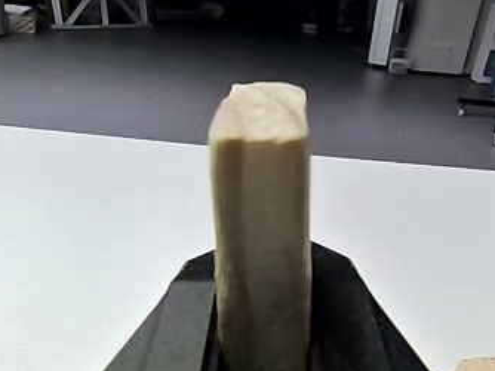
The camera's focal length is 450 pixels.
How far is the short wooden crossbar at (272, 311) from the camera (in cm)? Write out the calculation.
True size: about 1.3 cm
Opposite edges: (217, 313), (311, 311)
Apparent size = sqrt((311 - 217)^2 + (313 - 311)^2) = 94 px
Depth = focal length * true size / apparent size = 450 * 1.3 / 94 = 6.2 cm
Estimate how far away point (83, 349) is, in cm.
18.4
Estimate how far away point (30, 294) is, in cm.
21.0
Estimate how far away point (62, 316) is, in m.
0.199
